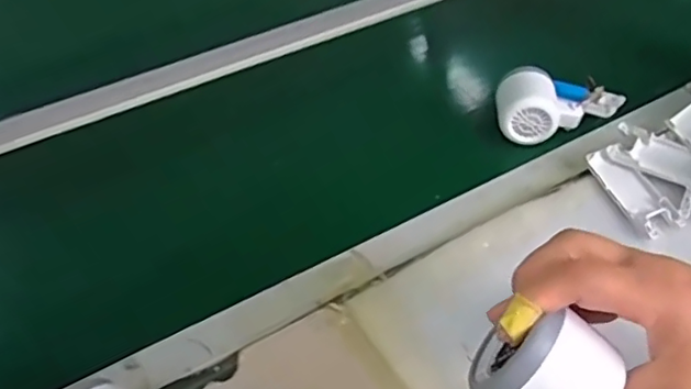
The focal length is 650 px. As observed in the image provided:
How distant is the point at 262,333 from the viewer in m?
0.53

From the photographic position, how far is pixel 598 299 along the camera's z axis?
261 millimetres

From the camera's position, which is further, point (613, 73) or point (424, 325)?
point (613, 73)

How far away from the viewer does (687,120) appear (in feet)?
1.90

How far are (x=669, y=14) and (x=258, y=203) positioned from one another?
0.61 m

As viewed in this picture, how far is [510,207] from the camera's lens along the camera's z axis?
566 millimetres

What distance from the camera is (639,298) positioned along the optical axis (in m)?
0.26

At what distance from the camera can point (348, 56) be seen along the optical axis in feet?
3.18

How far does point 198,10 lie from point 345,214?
783 millimetres

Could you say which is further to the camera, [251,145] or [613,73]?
[251,145]

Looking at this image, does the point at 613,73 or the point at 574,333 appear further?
the point at 613,73

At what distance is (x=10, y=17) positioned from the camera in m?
1.56

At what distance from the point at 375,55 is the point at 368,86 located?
4.4 cm

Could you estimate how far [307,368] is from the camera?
1.640ft

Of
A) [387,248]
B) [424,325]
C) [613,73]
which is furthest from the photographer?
[613,73]

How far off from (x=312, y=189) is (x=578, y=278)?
74.6 cm

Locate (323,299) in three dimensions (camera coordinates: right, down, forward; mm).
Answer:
(-15, 84, 536)

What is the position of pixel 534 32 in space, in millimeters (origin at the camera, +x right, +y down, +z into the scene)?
(257, -221, 880)

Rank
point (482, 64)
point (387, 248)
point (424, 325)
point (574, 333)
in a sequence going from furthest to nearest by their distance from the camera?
point (482, 64), point (387, 248), point (424, 325), point (574, 333)

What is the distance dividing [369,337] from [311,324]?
48 mm

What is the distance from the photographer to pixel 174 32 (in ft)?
5.27

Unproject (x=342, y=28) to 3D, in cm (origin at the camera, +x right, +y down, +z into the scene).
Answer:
(0.3, -22.6, 95.4)

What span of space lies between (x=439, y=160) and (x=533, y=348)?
28.06 inches
